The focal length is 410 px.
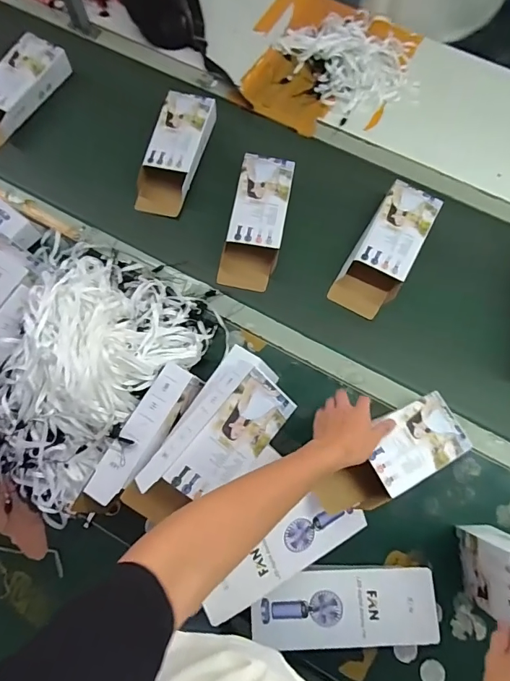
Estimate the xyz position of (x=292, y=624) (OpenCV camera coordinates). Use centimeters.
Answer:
(5.1, 39.1, 56.8)

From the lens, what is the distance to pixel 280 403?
1.929 feet

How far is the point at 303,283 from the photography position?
101.2cm

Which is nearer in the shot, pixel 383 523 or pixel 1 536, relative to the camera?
pixel 383 523

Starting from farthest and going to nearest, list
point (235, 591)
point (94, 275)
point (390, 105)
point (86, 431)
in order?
point (390, 105), point (94, 275), point (86, 431), point (235, 591)

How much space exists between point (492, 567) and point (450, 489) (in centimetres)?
14.2

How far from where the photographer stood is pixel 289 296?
1024 mm

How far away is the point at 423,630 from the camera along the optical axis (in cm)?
55.7

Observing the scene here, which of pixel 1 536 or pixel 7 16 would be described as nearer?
pixel 1 536

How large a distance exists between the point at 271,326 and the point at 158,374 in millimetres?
219

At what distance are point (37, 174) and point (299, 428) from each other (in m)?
0.734

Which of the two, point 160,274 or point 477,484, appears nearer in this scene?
point 477,484

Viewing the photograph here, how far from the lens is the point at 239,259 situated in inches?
31.85

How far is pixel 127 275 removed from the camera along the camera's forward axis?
29.85 inches

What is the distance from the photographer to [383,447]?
564 millimetres

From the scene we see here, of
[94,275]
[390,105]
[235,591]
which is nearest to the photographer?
[235,591]

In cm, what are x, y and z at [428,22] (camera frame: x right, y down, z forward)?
(44.7, -82.0, 106.6)

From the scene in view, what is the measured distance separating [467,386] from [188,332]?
0.650 metres

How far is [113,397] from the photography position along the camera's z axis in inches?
23.65

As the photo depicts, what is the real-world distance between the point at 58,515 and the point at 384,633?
0.507m

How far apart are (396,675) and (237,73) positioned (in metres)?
1.118

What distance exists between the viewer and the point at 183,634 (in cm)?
49.3

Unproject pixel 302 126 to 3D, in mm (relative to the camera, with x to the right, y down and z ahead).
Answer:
(99, -448, 866)
